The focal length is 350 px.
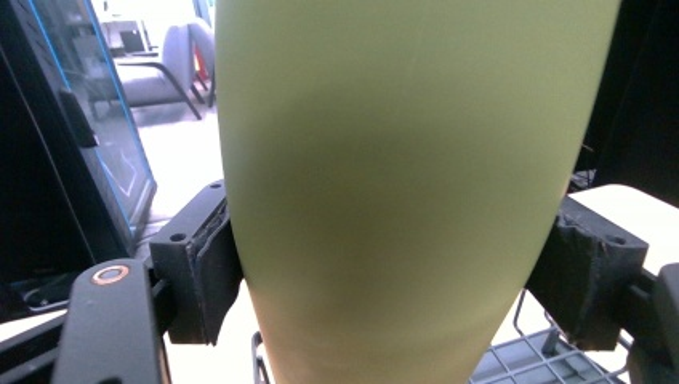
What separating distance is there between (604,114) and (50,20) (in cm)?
190.0

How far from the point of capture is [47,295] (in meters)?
1.158

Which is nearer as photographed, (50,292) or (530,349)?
(530,349)

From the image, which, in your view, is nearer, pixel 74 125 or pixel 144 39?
pixel 74 125

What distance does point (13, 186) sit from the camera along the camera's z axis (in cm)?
98.2

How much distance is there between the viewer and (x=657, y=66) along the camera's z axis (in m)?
1.095

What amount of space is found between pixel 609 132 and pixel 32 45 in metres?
1.869

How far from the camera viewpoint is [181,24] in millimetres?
2883

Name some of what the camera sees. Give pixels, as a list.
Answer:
- bottle [401, 184]

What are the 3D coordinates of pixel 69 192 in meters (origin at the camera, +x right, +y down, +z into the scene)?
(-0.851, 0.001, 1.086)

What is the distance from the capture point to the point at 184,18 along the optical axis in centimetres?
305.0

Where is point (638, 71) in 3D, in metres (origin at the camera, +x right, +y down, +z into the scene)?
(0.991, -0.403, 1.146)

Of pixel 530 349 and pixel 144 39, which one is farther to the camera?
pixel 144 39

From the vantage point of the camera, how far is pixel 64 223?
1.067 meters

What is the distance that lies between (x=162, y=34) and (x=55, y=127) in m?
2.279

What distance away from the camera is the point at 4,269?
111.5 centimetres

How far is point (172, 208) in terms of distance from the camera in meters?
1.707

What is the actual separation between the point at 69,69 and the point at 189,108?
1.736 metres
